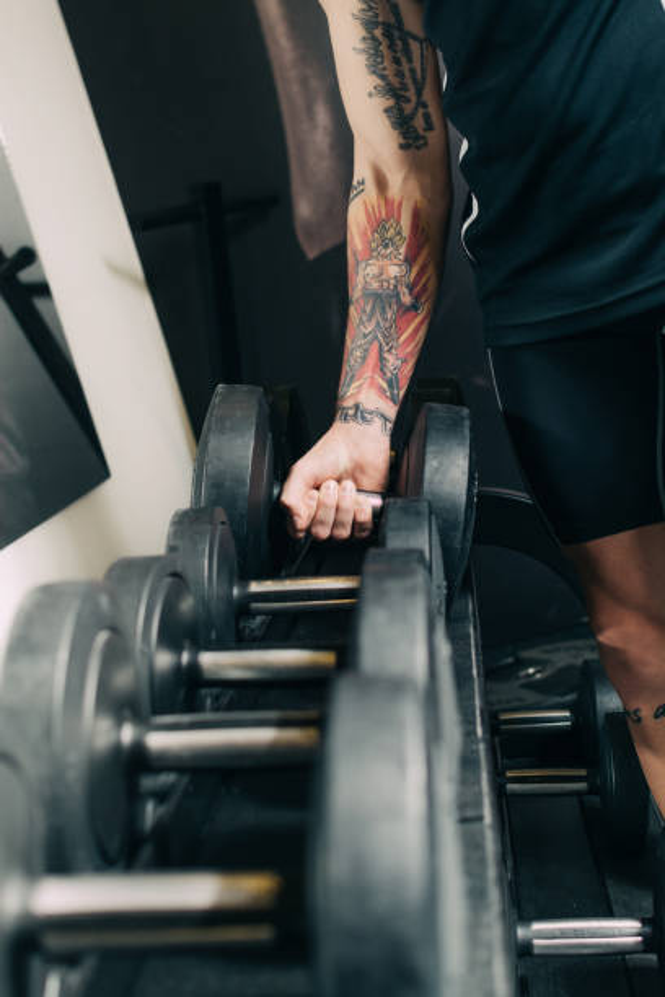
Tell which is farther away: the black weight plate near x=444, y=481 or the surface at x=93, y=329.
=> the surface at x=93, y=329
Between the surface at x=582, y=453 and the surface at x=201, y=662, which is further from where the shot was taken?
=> the surface at x=582, y=453
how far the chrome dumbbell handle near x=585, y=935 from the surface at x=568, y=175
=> about 72.0 centimetres
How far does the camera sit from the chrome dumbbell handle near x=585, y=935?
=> about 116.0 centimetres
